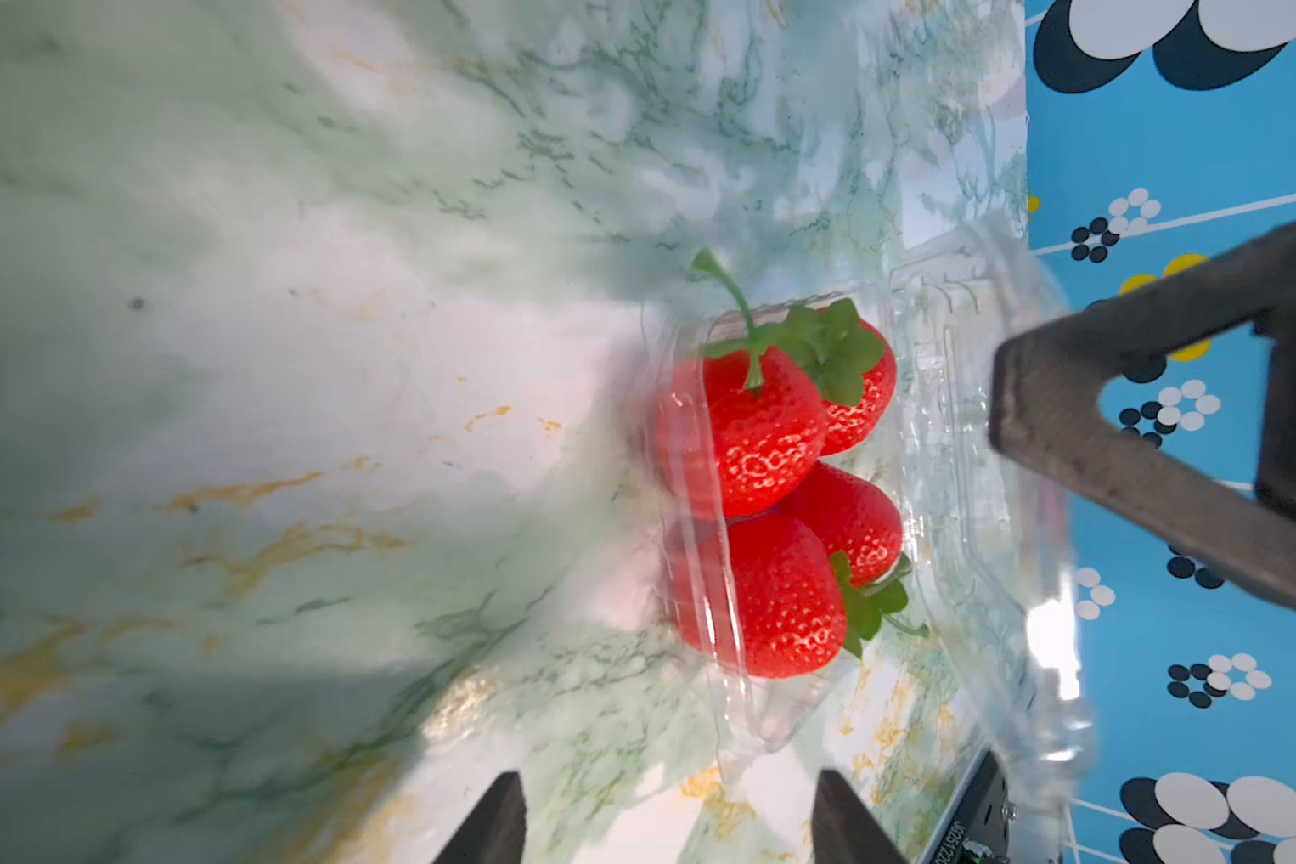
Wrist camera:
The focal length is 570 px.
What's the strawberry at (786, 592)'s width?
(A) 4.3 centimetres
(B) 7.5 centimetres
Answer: (A)
